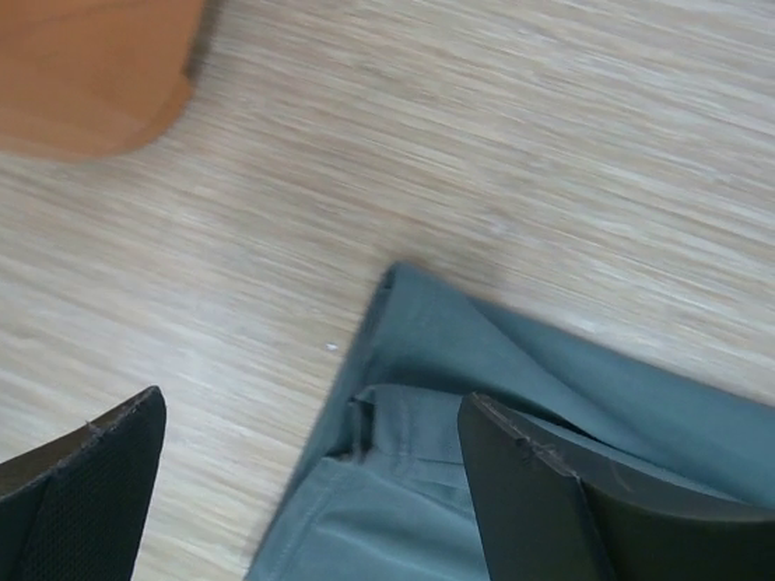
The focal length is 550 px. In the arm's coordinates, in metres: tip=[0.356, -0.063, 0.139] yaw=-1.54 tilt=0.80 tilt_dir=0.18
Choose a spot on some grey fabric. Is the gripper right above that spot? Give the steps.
Grey fabric: pixel (370, 546)
Where the gripper would land: (356, 354)
Gap right in the picture ≈ 0.007 m
Gap up in the picture ≈ -0.100 m
Picture right, in the arm's axes = (cos(yaw), sin(yaw)) = (cos(-1.54), sin(-1.54)) = (0.031, -1.000)
Picture up, in the arm's axes = (-sin(yaw), cos(yaw)) = (1.000, 0.031)
Move = gap right × picture right + gap up × picture up = 0.007 × (0.031, -1.000) + (-0.100) × (1.000, 0.031) = (-0.100, -0.010) m
Goal = tip + move = (0.356, -0.063) + (-0.100, -0.010) = (0.256, -0.073) m
Length of the move = √((-0.100)² + (-0.010)²) = 0.100 m
Lined up (within 0.02 m)? 0.100 ≥ 0.02, so no
